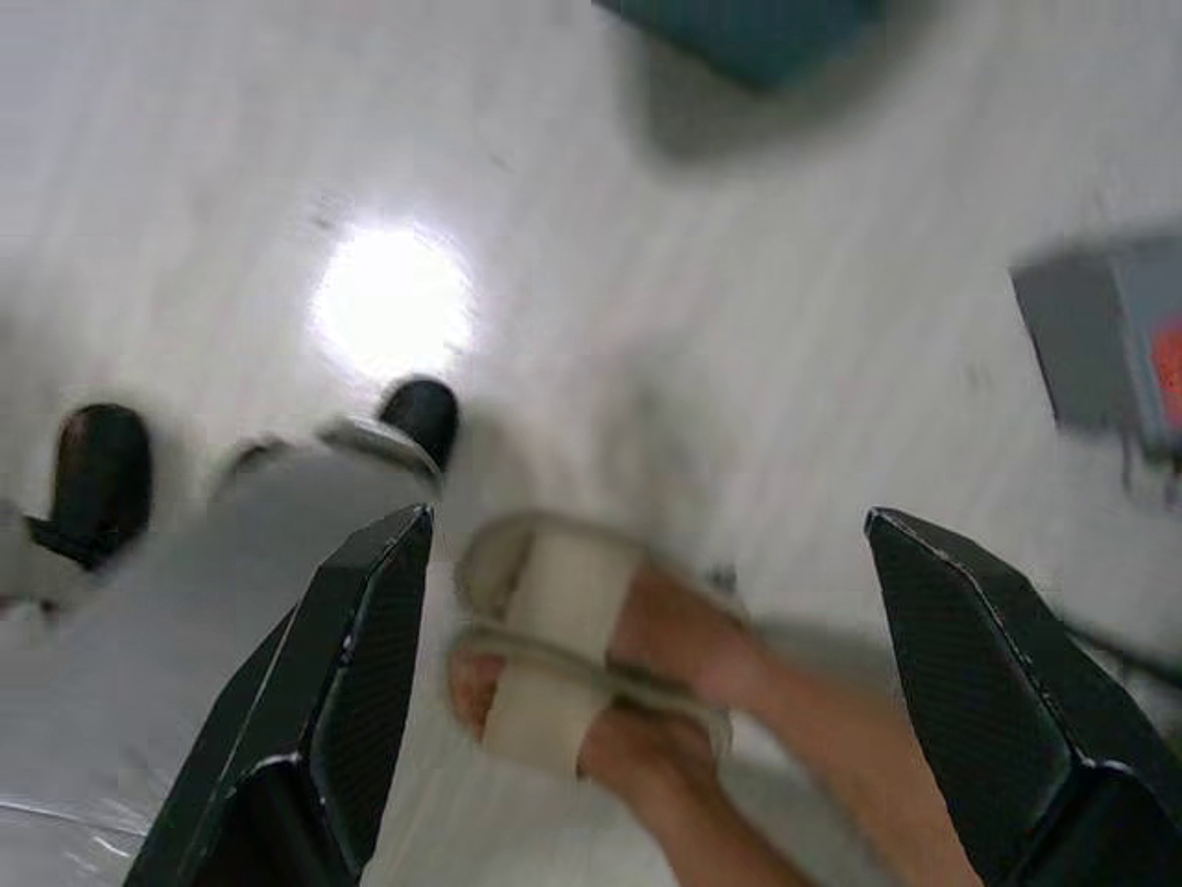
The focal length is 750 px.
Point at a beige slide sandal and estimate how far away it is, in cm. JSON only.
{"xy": [551, 693], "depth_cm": 63.0}
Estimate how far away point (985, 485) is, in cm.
71.4
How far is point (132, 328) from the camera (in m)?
0.613
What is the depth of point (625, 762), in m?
0.566
